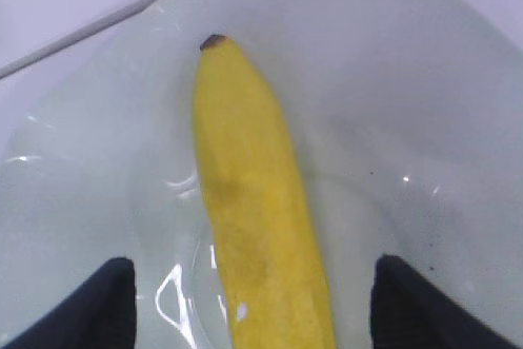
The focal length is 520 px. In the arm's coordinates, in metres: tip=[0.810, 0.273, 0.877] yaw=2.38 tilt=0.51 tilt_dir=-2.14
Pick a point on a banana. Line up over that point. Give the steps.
Banana: pixel (279, 312)
Spot straight below the gripper: (268, 273)
Error right in the picture ~ 0.003 m
Error up in the picture ~ -0.013 m
Picture right, in the arm's axes = (cos(yaw), sin(yaw)) = (cos(2.38), sin(2.38)) = (-0.724, 0.690)
Picture up, in the arm's axes = (-sin(yaw), cos(yaw)) = (-0.690, -0.724)
Move = error right * picture right + error up * picture up = 0.003 * (-0.724, 0.690) + (-0.013) * (-0.690, -0.724) = (0.007, 0.011) m
Goal = tip + move = (0.810, 0.273) + (0.007, 0.011) = (0.817, 0.284) m
Length of the move = sqrt(0.007**2 + 0.011**2) = 0.013 m
Already lined up (within 0.02 m)? 0.013 < 0.02, so yes
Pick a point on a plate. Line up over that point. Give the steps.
Plate: pixel (436, 135)
Spot straight below the gripper: (268, 273)
Error right in the picture ~ 0.061 m
Error up in the picture ~ 0.049 m
Picture right, in the arm's axes = (cos(yaw), sin(yaw)) = (cos(2.38), sin(2.38)) = (-0.724, 0.690)
Picture up, in the arm's axes = (-sin(yaw), cos(yaw)) = (-0.690, -0.724)
Move = error right * picture right + error up * picture up = 0.061 * (-0.724, 0.690) + 0.049 * (-0.690, -0.724) = (-0.078, 0.007) m
Goal = tip + move = (0.810, 0.273) + (-0.078, 0.007) = (0.732, 0.280) m
Length of the move = sqrt((-0.078)**2 + 0.007**2) = 0.078 m
Already lined up (within 0.02 m)? 0.078 >= 0.02, so no
